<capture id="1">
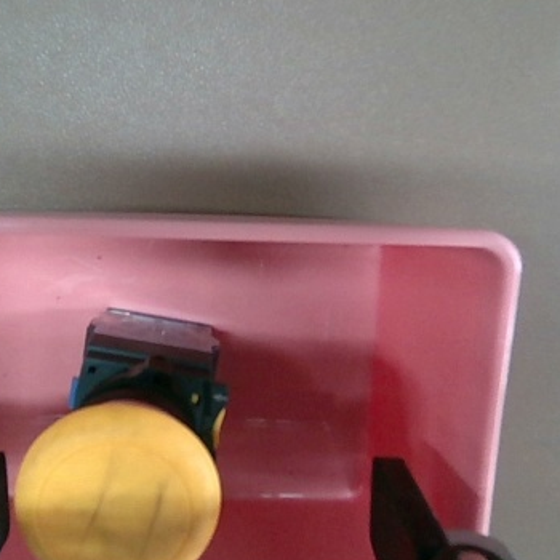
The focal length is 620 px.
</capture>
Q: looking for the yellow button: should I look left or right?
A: left
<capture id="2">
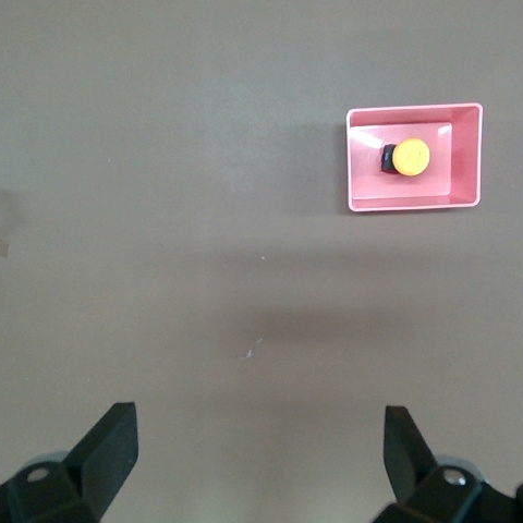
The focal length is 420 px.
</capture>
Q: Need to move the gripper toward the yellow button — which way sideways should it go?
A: right
